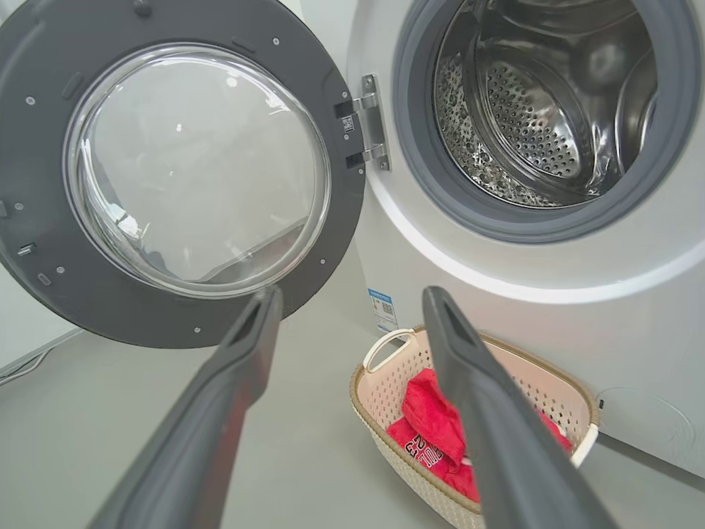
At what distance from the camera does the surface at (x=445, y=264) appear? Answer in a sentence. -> The scene depth at the surface at (x=445, y=264) is 52.3 centimeters.
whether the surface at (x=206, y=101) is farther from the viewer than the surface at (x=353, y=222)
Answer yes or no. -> No.
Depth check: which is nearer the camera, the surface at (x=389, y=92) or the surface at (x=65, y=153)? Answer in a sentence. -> Of the surface at (x=389, y=92) and the surface at (x=65, y=153), the one in front from the camera's view is the surface at (x=65, y=153).
